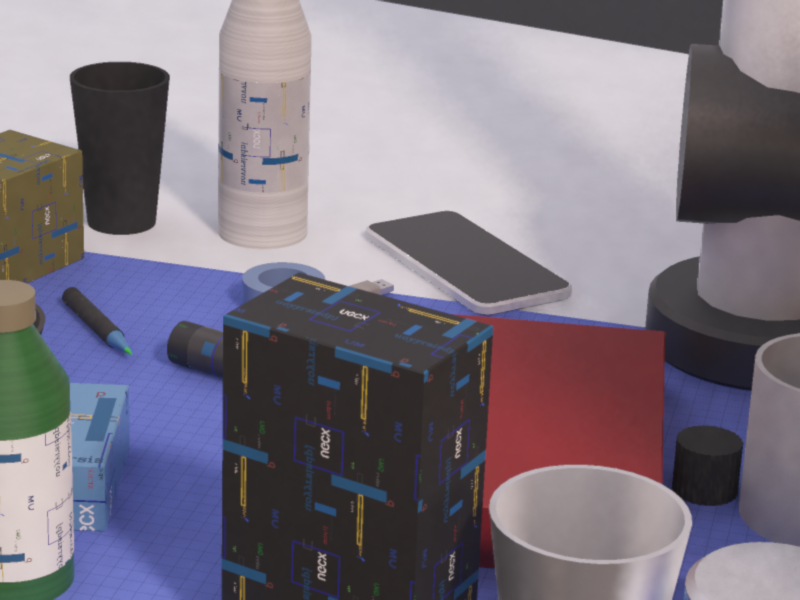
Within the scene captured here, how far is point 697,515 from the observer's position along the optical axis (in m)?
1.145

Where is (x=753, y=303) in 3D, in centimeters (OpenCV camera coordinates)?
(20.7, 0.2, 129.1)

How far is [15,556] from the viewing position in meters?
1.026

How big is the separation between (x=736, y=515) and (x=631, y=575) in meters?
0.242

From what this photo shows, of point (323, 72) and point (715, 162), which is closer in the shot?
point (715, 162)

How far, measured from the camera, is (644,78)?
182.9 cm

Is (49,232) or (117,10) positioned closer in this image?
(49,232)

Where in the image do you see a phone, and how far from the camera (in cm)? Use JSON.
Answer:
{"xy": [468, 262], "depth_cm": 142.7}

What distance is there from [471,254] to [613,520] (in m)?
0.468

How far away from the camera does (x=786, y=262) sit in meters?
1.279

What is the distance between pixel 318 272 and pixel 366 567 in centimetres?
43.8

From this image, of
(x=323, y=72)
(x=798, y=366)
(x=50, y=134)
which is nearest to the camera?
(x=798, y=366)

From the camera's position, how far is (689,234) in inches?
59.47

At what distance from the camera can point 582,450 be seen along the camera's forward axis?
1.132 m

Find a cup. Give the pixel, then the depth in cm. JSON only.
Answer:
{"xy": [120, 142], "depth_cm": 143.8}

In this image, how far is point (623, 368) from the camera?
1.225 meters

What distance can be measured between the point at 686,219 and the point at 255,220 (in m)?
0.310

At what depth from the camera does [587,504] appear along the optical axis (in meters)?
0.994

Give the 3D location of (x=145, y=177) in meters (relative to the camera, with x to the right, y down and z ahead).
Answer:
(-0.168, -0.081, 1.458)
